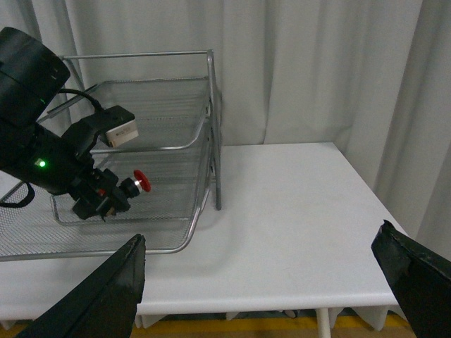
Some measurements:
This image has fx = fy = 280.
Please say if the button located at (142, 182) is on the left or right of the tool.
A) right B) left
B)
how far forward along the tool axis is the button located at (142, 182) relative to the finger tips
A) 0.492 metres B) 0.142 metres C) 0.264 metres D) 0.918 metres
C)
